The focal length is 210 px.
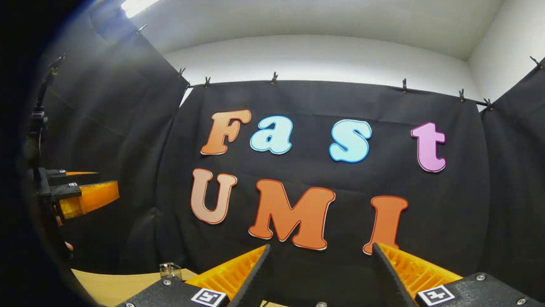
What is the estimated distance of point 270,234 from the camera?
65.6cm

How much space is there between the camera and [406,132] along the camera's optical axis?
642 mm

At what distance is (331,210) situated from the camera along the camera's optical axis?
2.075 feet

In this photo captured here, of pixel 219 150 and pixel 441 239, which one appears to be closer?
pixel 441 239

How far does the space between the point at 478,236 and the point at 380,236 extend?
0.492 metres

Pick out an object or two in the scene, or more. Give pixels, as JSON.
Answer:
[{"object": "glass", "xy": [170, 270]}]

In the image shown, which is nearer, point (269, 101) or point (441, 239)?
point (441, 239)

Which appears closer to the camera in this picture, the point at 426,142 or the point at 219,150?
the point at 426,142

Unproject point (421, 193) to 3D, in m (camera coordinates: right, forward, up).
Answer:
(0.527, 0.563, -0.165)

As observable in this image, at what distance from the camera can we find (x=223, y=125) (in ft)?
2.929

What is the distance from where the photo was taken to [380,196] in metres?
0.601

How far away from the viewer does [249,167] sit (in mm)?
779

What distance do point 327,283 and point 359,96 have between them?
2.761 feet

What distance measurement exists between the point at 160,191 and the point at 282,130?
2.323 feet

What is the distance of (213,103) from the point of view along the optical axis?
980 mm

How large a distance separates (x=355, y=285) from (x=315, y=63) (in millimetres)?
1980

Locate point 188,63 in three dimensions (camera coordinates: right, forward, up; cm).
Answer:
(-114.6, 217.0, 125.1)

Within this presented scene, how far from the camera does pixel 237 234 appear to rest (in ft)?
2.356
